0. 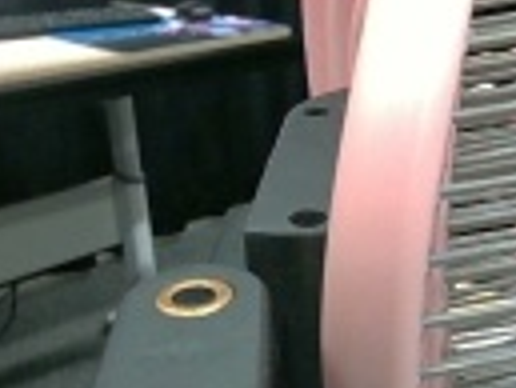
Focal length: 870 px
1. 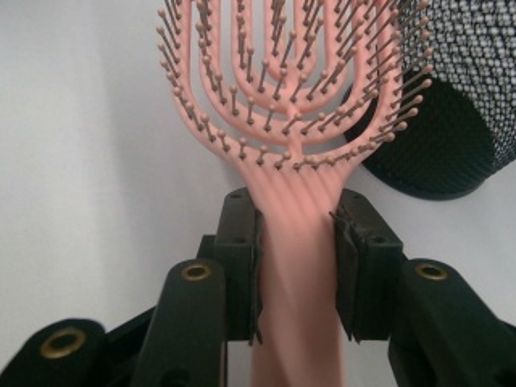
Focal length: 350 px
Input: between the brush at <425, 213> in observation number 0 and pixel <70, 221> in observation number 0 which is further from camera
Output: Between the brush at <425, 213> in observation number 0 and pixel <70, 221> in observation number 0, the one lying at greater depth is pixel <70, 221> in observation number 0.
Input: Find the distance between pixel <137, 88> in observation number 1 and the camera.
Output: The camera is separated from pixel <137, 88> in observation number 1 by 17.6 cm.
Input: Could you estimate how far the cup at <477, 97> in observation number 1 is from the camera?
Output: The cup at <477, 97> in observation number 1 sits 12.4 cm from the camera.
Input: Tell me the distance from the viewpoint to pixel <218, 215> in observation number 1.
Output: From the lens, pixel <218, 215> in observation number 1 is about 15.0 cm away.
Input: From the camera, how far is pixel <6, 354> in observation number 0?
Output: Pixel <6, 354> in observation number 0 is at a depth of 207.5 cm.
